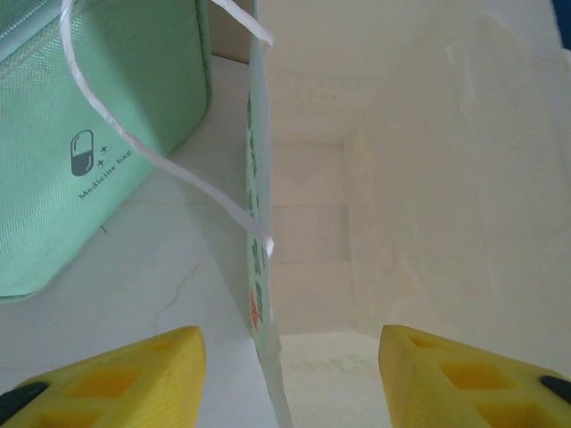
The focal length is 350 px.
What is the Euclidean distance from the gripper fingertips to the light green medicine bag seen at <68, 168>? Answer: 207 mm.
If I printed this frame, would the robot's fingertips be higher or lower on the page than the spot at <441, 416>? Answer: Higher.
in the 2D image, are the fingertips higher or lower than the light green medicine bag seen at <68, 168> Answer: Lower.
